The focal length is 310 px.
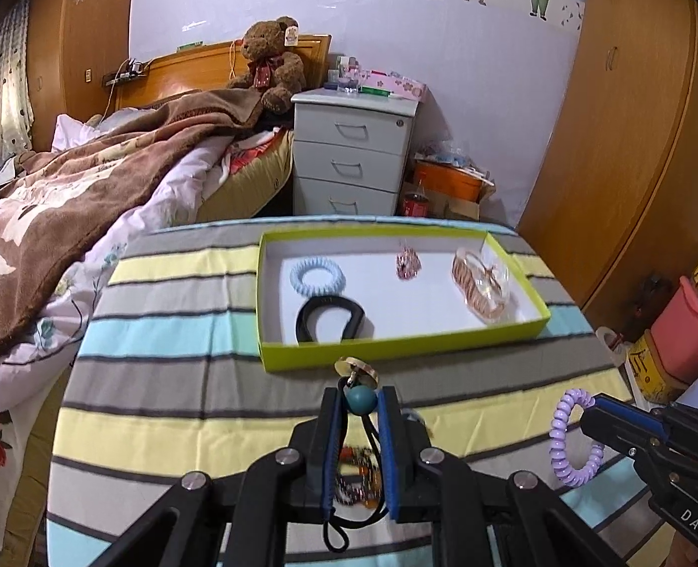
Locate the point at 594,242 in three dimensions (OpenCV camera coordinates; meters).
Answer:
(0.684, -0.138, 0.657)

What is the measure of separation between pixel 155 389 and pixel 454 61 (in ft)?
4.79

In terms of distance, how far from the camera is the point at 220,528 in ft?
0.18

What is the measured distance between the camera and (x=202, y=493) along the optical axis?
5.6 centimetres

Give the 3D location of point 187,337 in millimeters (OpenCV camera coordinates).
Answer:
(-141, 44, 240)

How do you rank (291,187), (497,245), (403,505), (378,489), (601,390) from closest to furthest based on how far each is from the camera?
(403,505)
(378,489)
(601,390)
(497,245)
(291,187)

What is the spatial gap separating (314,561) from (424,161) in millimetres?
1298

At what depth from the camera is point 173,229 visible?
364mm

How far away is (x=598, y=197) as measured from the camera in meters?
0.65

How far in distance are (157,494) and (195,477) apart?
0.15 meters

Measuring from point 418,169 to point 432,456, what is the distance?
1.26 metres

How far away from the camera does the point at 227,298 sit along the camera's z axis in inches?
10.95

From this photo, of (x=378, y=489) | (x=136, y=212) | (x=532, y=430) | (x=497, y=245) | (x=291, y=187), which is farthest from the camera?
(x=291, y=187)

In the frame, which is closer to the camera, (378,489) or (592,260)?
(378,489)

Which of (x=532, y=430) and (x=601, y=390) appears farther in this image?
(x=601, y=390)

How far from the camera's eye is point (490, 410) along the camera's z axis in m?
0.21

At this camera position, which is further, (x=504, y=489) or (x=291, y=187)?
(x=291, y=187)

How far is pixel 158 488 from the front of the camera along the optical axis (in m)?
0.14

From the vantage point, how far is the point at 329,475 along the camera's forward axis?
6.9 centimetres

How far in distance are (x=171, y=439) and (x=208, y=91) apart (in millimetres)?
1144

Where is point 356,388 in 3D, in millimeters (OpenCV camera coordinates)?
(3, 41, 116)

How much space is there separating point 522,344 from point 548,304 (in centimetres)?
9.7

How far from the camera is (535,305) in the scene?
0.927 feet
